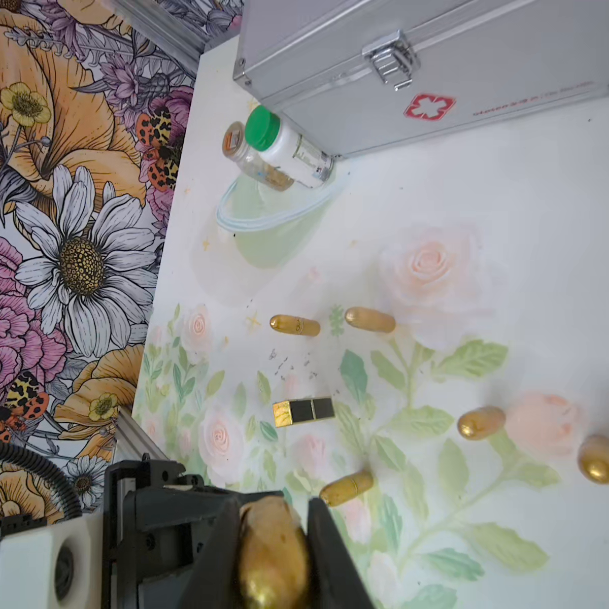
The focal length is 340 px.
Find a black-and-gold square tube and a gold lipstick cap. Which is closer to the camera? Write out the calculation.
Black-and-gold square tube: pixel (302, 411), depth ≈ 34.7 cm
Gold lipstick cap: pixel (270, 547), depth ≈ 7.5 cm
Compare the depths: 7.5 < 34.7
Closer: gold lipstick cap
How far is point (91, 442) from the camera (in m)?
0.745
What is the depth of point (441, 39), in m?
0.225
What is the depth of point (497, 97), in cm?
26.8
